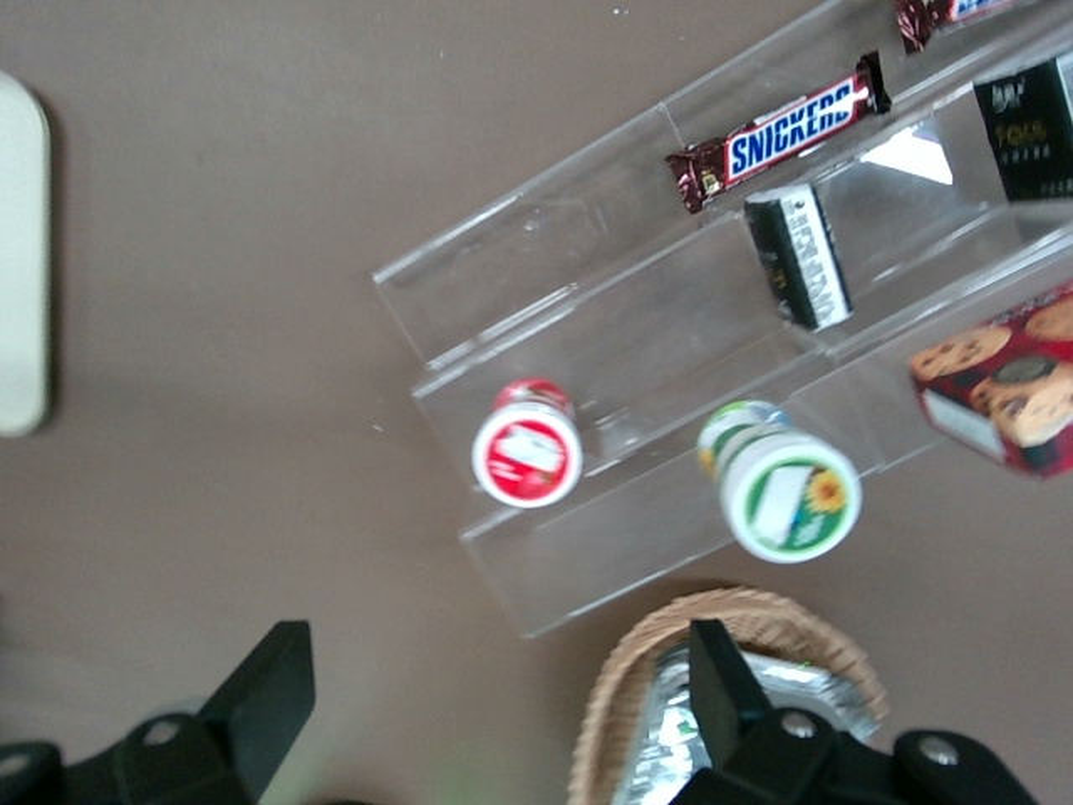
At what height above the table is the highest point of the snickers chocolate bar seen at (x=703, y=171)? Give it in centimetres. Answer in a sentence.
Its top is 5.1 cm up.
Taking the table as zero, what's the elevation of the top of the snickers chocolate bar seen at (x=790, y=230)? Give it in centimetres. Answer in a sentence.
Its top is 14.3 cm up.
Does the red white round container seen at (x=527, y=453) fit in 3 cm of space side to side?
No
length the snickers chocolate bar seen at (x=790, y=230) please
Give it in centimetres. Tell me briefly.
7.7 cm or so.
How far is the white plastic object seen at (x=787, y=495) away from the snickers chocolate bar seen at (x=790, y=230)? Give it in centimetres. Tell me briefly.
About 14.4 cm.
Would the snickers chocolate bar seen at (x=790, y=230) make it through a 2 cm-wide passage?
No
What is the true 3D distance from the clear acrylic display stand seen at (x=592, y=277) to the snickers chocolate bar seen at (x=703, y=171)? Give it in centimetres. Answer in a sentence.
It comes to 10.7 cm.
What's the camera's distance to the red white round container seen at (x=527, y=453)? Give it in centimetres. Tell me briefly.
Estimated at 33.7 cm.
